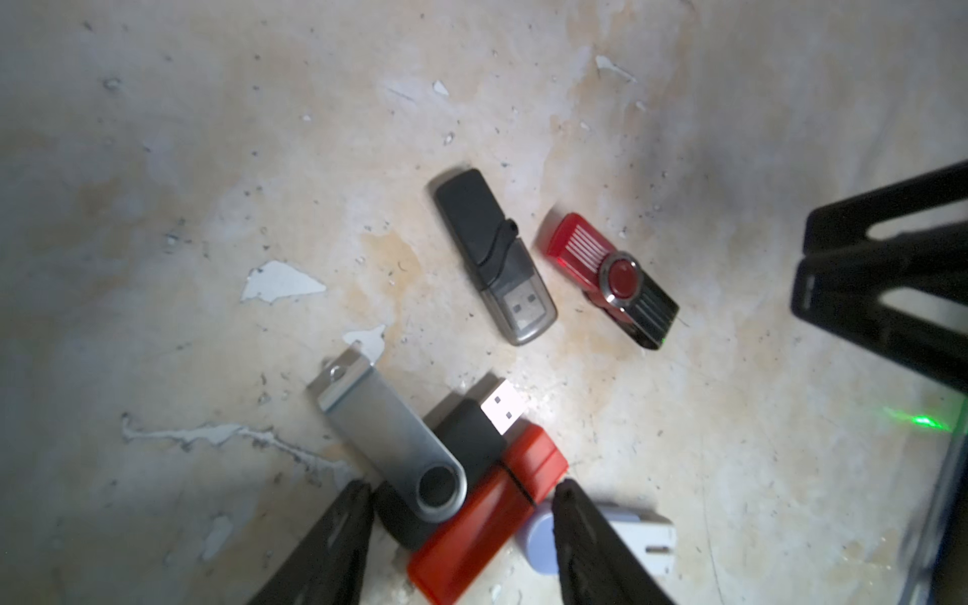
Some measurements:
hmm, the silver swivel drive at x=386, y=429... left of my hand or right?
Pretty sure it's left.
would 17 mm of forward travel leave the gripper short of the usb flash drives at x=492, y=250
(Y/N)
Y
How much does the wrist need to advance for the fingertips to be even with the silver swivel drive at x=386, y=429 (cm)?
0.6 cm more.
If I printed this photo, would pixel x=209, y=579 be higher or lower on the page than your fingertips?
Pixel x=209, y=579 is lower in the photo.
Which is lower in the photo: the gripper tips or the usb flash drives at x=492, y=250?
In the photo, the gripper tips appear lower than the usb flash drives at x=492, y=250.
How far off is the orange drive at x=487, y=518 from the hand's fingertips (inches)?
0.3 in in a straight line.
